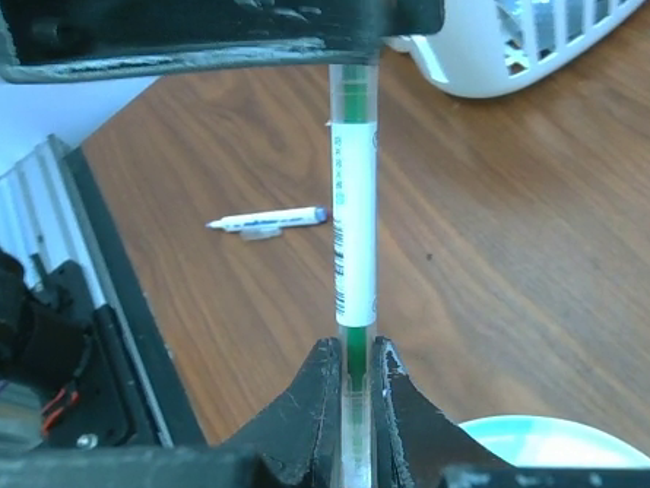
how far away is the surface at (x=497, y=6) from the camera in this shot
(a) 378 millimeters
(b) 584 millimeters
(a) 378 millimeters
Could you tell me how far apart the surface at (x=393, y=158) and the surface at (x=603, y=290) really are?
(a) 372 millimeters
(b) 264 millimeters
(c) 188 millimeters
(c) 188 millimeters
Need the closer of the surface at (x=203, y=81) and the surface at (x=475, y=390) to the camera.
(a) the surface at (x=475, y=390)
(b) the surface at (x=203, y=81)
(a) the surface at (x=475, y=390)
